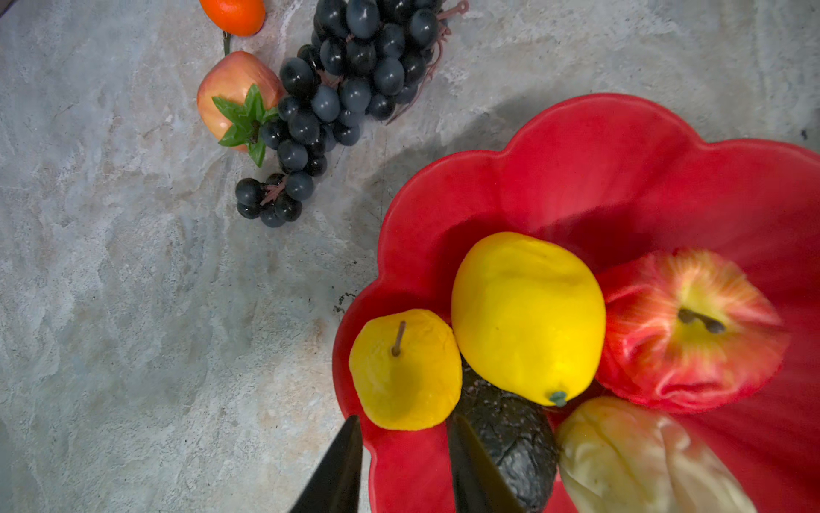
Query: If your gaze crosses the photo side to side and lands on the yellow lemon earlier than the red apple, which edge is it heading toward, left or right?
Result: right
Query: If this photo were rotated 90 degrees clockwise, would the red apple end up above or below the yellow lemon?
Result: below
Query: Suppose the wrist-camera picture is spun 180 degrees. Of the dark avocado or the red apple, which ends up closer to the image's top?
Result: the dark avocado
